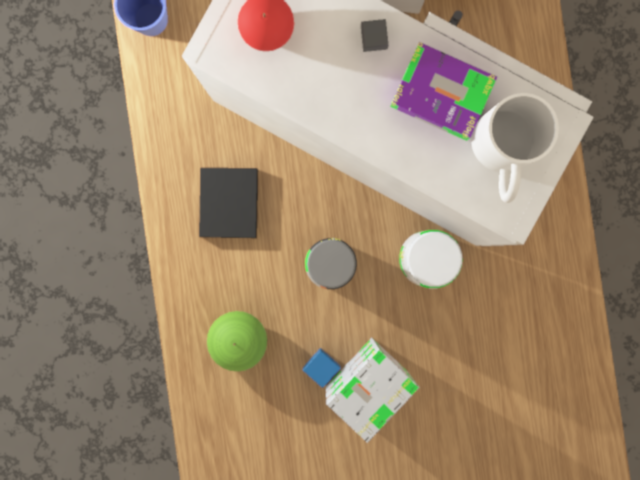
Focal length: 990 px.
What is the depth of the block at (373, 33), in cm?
105.6
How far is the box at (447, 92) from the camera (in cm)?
104.8
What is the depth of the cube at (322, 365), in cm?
130.8
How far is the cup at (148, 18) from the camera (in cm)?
129.3
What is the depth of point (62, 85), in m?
2.038
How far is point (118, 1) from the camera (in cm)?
127.6
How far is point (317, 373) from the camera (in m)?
1.310
